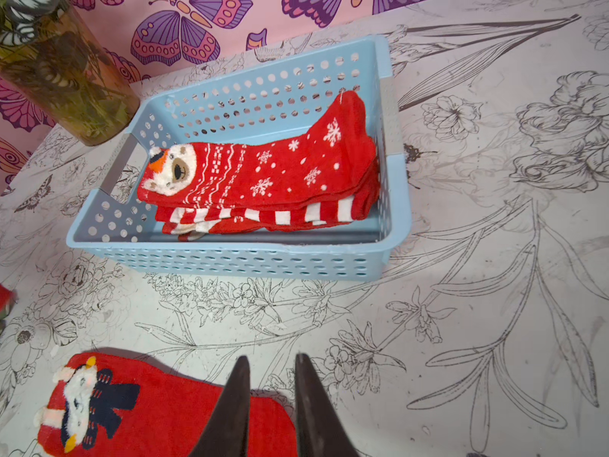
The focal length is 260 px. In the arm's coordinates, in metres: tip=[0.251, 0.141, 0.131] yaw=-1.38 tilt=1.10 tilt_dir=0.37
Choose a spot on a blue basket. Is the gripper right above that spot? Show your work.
Blue basket: pixel (260, 105)
Going straight down, the gripper lands at: (327, 393)
Gap right in the picture ≈ -0.041 m
Gap up in the picture ≈ 0.282 m
Picture right, in the arm's axes = (cos(yaw), sin(yaw)) = (cos(-1.38), sin(-1.38)) = (0.190, -0.982)
Picture up, in the arm's axes = (-sin(yaw), cos(yaw)) = (0.982, 0.190)
Move = gap right × picture right + gap up × picture up = -0.041 × (0.190, -0.982) + 0.282 × (0.982, 0.190) = (0.269, 0.094) m
Target = tip + move = (0.251, 0.141) + (0.269, 0.094) = (0.520, 0.235) m
Distance to move = √(0.269² + 0.094²) = 0.285 m
Lined up (within 0.02 m)? 0.285 ≥ 0.02, so no
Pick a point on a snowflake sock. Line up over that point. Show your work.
Snowflake sock: pixel (283, 175)
Going straight down, the gripper lands at: (327, 393)
Gap right in the picture ≈ -0.012 m
Gap up in the picture ≈ 0.154 m
Picture right, in the arm's axes = (cos(yaw), sin(yaw)) = (cos(-1.38), sin(-1.38)) = (0.190, -0.982)
Picture up, in the arm's axes = (-sin(yaw), cos(yaw)) = (0.982, 0.190)
Move = gap right × picture right + gap up × picture up = -0.012 × (0.190, -0.982) + 0.154 × (0.982, 0.190) = (0.149, 0.041) m
Target = tip + move = (0.251, 0.141) + (0.149, 0.041) = (0.400, 0.182) m
Distance to move = √(0.149² + 0.041²) = 0.155 m
Lined up before moving (within 0.02 m)? 0.155 ≥ 0.02, so no
